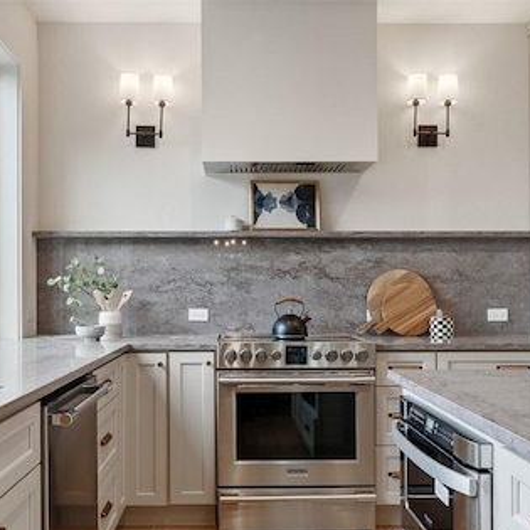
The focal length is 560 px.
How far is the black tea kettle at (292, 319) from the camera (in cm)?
296.9
